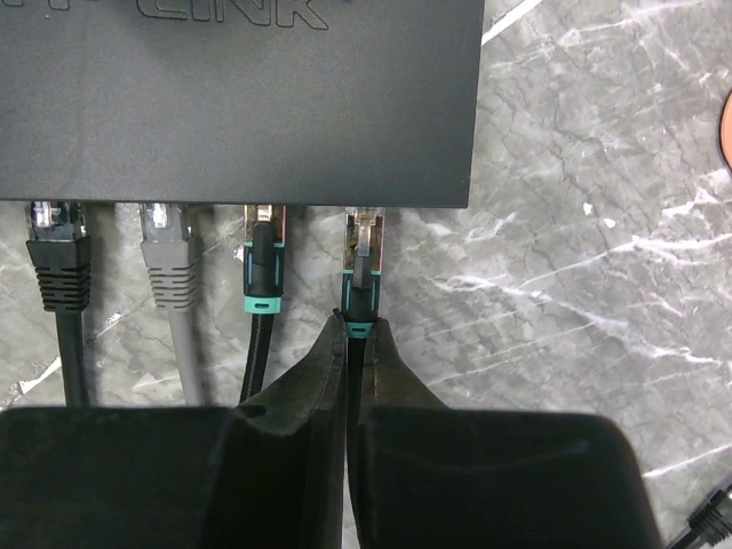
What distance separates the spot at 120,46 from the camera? About 10.7 cm.
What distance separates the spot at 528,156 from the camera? About 15.3 cm.
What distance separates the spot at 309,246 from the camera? About 15.0 cm.
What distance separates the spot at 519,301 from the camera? About 16.6 cm.
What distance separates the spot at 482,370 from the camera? About 17.1 cm.
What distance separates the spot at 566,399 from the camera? About 18.0 cm.
